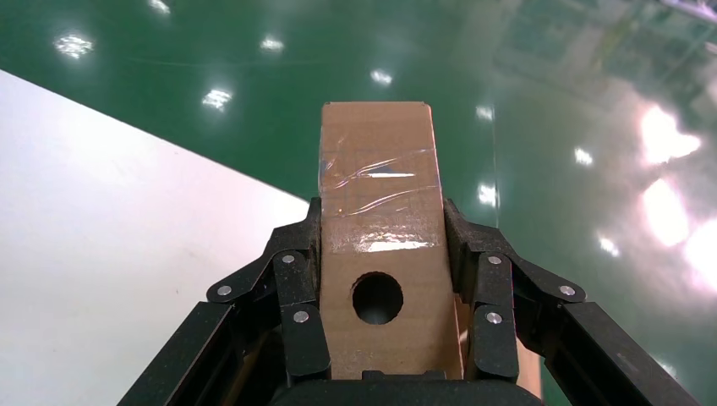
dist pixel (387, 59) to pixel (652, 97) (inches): 34
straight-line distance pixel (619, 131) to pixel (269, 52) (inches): 38
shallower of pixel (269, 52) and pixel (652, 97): pixel (269, 52)
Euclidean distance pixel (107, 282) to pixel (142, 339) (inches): 4
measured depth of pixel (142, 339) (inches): 20
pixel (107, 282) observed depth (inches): 21
